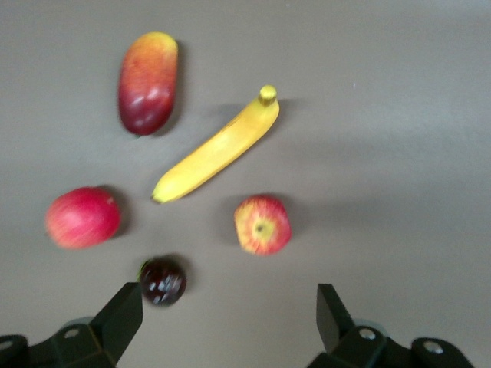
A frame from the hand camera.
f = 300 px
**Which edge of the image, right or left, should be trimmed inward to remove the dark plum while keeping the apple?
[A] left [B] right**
[A] left

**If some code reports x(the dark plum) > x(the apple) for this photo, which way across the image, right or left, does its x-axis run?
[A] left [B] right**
[A] left

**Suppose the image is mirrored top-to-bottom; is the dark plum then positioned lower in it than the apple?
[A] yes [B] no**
[B] no

